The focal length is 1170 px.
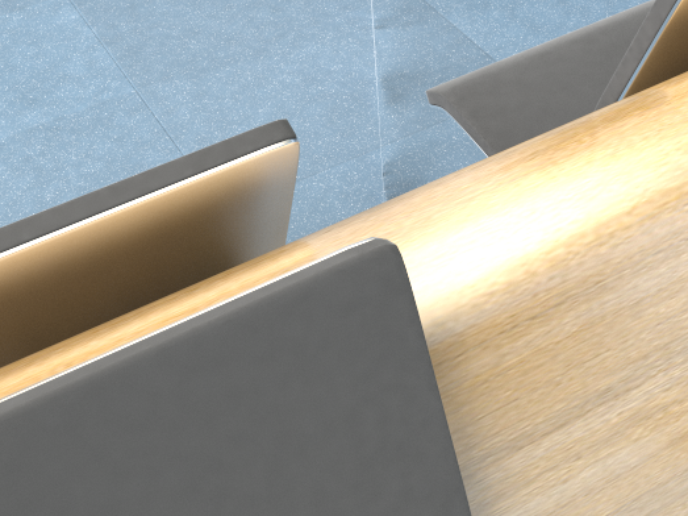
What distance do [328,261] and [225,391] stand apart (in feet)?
0.44

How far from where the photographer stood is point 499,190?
1167mm

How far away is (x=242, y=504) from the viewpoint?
98cm

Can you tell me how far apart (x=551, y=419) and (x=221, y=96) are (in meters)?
1.60

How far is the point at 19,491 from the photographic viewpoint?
89 cm

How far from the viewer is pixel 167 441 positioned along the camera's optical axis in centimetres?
93

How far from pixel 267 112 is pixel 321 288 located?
5.45ft

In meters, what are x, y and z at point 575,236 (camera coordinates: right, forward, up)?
(0.23, 1.15, 0.02)

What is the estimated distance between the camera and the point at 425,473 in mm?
1053

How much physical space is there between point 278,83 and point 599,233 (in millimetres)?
1587

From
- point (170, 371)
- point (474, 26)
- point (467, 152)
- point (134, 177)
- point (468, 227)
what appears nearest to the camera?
point (170, 371)

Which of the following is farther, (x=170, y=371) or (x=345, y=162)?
(x=345, y=162)

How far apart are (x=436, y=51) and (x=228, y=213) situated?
5.33 feet

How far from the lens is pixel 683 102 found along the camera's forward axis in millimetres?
1245

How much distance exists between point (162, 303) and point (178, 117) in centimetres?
153

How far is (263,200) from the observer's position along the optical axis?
117 cm

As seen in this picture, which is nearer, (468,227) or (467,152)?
(468,227)

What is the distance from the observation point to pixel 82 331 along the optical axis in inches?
48.4

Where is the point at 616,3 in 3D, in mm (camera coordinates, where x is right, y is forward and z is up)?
(656, 2779, 613)

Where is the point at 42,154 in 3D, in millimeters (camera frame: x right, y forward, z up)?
(-651, 2525, 224)

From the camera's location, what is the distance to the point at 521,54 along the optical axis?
1.99 m

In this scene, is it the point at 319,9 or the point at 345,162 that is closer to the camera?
the point at 345,162

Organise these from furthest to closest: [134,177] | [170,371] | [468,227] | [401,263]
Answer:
[468,227], [134,177], [401,263], [170,371]
